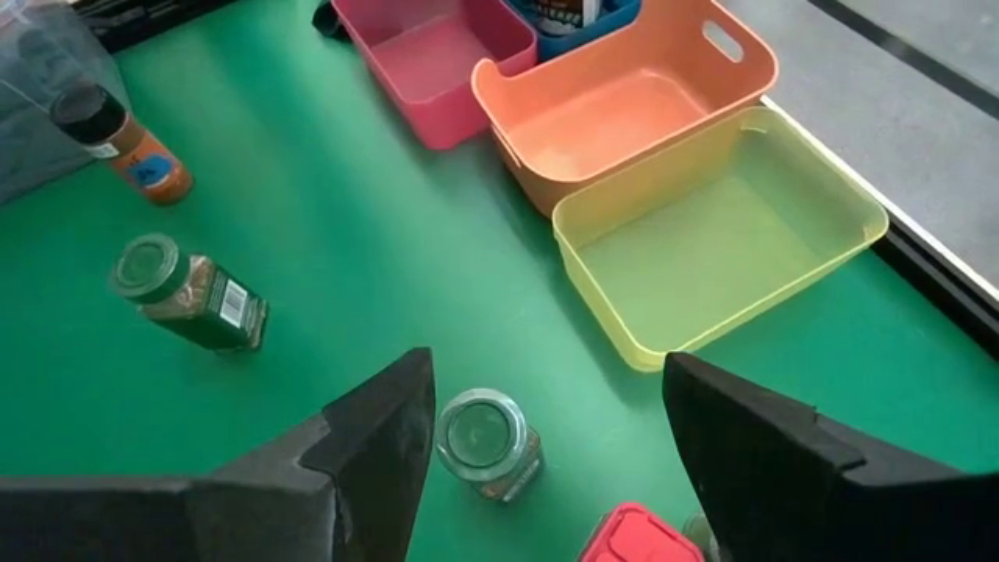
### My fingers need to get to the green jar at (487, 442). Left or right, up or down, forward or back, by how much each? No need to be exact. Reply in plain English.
Travel 2 centimeters left, 10 centimeters down and 10 centimeters forward.

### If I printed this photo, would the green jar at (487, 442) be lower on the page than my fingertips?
Yes.

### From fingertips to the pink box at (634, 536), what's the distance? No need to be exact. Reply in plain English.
17 centimeters, roughly.

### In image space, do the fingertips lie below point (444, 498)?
No.

